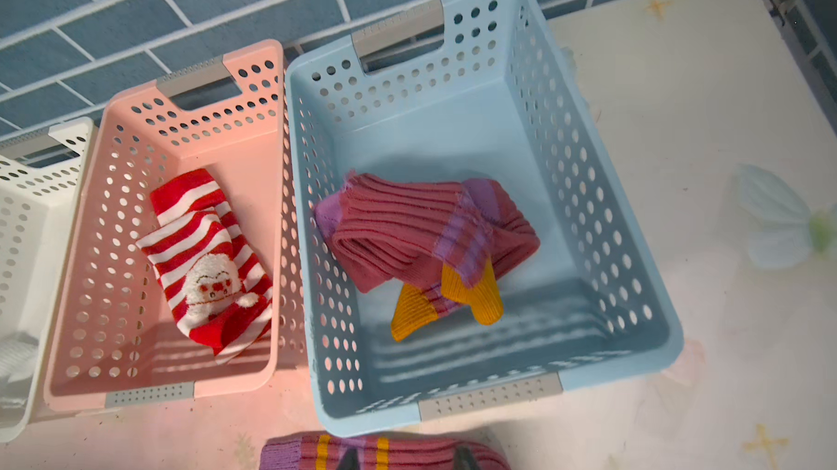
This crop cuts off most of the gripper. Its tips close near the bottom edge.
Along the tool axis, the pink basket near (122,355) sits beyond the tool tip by 17.8 centimetres.
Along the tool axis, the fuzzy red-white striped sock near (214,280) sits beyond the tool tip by 18.4 centimetres.
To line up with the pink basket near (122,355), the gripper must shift left.
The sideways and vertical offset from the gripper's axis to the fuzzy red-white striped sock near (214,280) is 16.5 centimetres left and 3.5 centimetres down.
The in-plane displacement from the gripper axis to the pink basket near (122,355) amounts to 27.3 centimetres left and 10.9 centimetres down.
